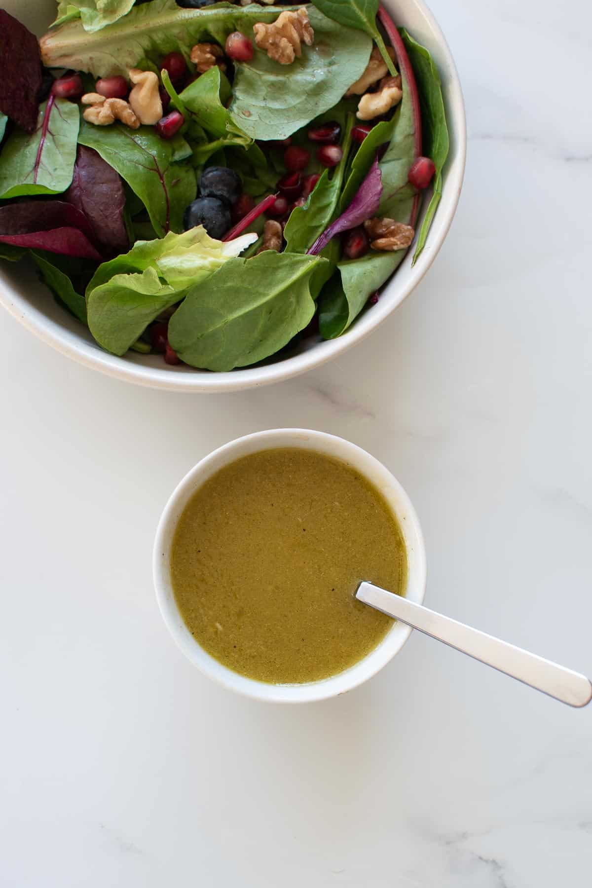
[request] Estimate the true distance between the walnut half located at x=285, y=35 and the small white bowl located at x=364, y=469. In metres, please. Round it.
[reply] about 0.18 m
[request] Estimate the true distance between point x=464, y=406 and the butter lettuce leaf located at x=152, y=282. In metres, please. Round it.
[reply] about 0.16 m
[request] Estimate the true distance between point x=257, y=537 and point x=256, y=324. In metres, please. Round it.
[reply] about 0.09 m
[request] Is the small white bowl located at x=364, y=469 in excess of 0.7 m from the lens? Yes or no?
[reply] no
